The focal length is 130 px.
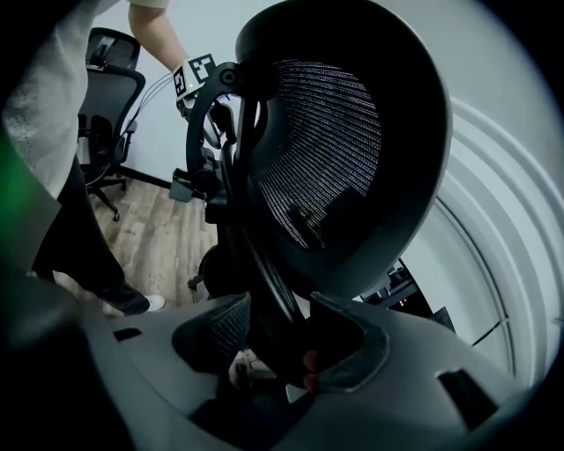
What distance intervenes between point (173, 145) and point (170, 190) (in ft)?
1.463

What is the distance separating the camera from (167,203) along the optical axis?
43.10 inches

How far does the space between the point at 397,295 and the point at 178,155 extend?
8.008ft

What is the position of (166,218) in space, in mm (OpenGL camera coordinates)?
(-1076, 70, -1010)

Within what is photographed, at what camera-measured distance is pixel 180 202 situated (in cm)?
122.6

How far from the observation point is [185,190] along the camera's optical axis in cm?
117.4

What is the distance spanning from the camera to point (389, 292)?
0.942m

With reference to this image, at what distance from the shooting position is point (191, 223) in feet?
3.922

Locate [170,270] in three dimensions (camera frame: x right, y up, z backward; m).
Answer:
(-0.829, -0.336, -0.786)

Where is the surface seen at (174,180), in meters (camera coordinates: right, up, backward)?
(-1.036, 0.438, -1.040)

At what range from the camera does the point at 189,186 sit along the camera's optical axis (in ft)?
3.824

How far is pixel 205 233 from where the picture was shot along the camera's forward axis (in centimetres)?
124.9

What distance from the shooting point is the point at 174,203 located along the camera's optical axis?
1171 millimetres

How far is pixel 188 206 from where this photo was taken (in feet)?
4.204

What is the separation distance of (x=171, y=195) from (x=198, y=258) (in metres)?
0.740
